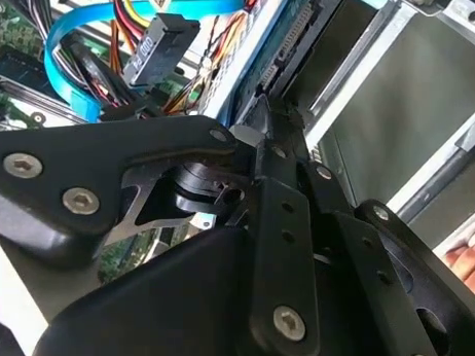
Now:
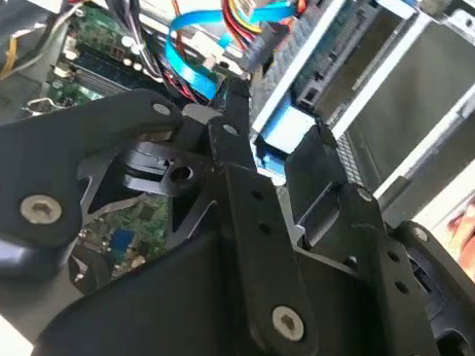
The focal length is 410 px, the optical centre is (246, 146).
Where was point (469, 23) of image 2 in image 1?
[473, 15]
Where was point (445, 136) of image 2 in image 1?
[439, 176]
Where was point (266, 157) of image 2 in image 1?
hidden
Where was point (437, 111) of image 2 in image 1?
[431, 139]
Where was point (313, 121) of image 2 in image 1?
hidden
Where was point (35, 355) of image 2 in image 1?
on the gripper
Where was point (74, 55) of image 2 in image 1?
out of view
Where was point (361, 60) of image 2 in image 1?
[319, 68]
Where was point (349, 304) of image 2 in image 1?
on the gripper
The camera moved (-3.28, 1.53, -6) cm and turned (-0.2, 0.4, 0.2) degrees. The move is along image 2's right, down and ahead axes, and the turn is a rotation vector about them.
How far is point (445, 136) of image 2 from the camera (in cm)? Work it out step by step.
In image 1: (439, 176)
Lens distortion: small
Corrected for the turn = (439, 176) rotated by (0.2, -0.4, -0.2) degrees = (436, 174)
Disparity in y = 174 - 136 = 38 px
Pixels from centre = 174 - 146 = 28 px
Depth = (focal length · move down - pixels from centre · move ahead) / disparity = (410 · 1.53 - 28 · (-6)) / 38 = (627.3 - (-168)) / 38 = 795.3 / 38 = 20.9 cm
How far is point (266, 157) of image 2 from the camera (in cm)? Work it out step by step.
In image 1: hidden, so can't triangulate
Estimated depth ≈ 23.2 cm
